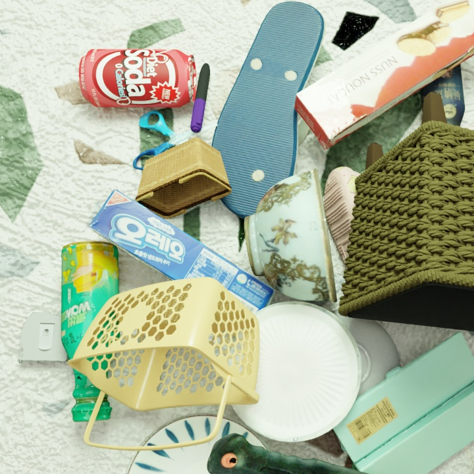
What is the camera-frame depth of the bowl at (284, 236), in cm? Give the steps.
Opposite edges: (293, 175), (310, 301)
Actual size across the line of sight ≈ 15.1 cm
Size in pixels = √((310 - 293)² + (301 - 175)²) = 127 px
Focal length ≈ 600 px
Distance from the camera = focal length × actual size / size in pixels = 600 × 15.1 / 127 = 71.3 cm
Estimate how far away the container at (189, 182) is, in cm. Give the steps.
Opposite edges: (135, 199), (223, 163)
Actual size across the line of sight ≈ 11.9 cm
Size in pixels = √((223 - 135)² + (199 - 163)²) = 95 px
Distance from the camera = focal length × actual size / size in pixels = 600 × 11.9 / 95 = 75.2 cm
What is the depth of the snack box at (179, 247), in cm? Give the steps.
Opposite edges: (102, 205), (263, 308)
Actual size across the line of sight ≈ 23.0 cm
Size in pixels = √((263 - 102)² + (308 - 205)²) = 191 px
Distance from the camera = focal length × actual size / size in pixels = 600 × 23.0 / 191 = 72.3 cm
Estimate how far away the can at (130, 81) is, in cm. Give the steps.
Opposite edges: (78, 76), (196, 76)
Actual size across the line of sight ≈ 15.6 cm
Size in pixels = 196 - 78 = 118 px
Distance from the camera = focal length × actual size / size in pixels = 600 × 15.6 / 118 = 79.3 cm
